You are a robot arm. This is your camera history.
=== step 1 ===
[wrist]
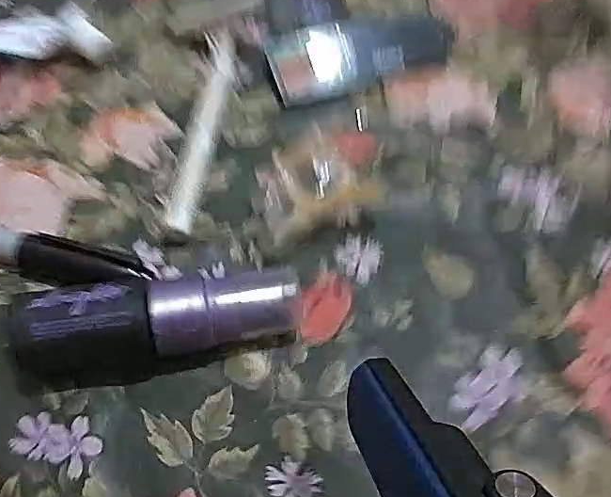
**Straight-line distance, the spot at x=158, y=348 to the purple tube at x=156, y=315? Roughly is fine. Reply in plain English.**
About 1 centimetre.

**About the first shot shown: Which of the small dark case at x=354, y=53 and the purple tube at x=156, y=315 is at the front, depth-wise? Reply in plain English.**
The purple tube is closer to the camera.

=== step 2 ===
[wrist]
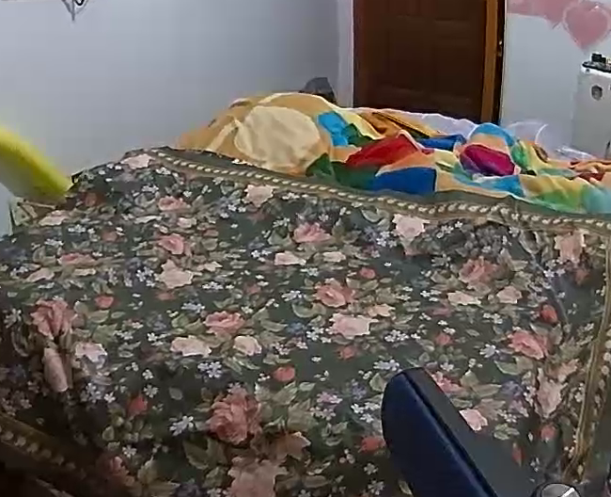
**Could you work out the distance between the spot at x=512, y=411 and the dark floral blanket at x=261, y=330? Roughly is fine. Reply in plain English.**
Close to 32 centimetres.

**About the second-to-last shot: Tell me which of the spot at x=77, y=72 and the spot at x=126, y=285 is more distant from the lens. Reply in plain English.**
Farther: the spot at x=77, y=72

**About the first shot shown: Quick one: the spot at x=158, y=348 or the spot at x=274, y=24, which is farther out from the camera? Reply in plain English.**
The spot at x=274, y=24.

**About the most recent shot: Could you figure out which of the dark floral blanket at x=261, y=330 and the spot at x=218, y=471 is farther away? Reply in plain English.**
The dark floral blanket at x=261, y=330 is further.

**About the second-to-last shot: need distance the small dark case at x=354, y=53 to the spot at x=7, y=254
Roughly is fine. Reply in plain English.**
Roughly 15 centimetres.

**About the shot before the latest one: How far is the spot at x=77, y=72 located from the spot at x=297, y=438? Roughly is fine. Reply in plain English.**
Roughly 17 centimetres in a straight line.

